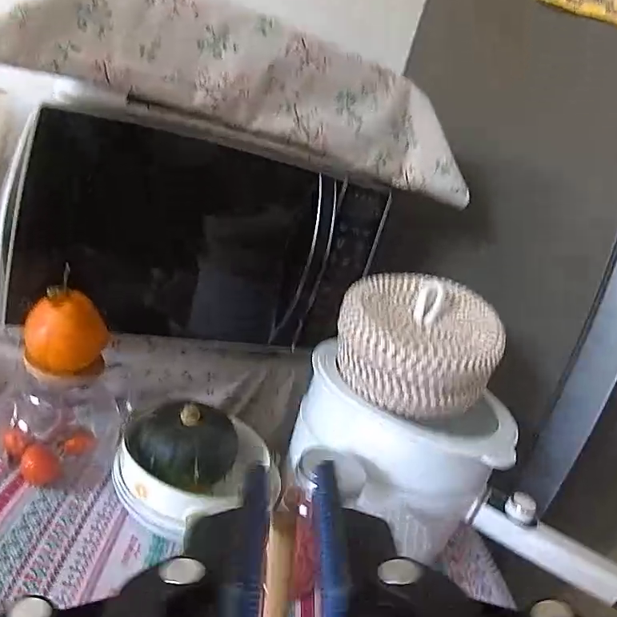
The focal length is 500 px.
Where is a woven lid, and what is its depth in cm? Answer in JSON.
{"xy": [414, 394], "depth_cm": 41.3}
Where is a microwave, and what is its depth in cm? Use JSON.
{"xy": [183, 248], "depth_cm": 54.0}
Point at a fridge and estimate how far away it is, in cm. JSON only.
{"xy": [615, 153], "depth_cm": 51.0}
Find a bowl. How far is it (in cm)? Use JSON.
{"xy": [160, 497], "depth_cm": 41.7}
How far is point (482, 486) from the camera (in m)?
0.478
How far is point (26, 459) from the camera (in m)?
0.442
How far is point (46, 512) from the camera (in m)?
0.421
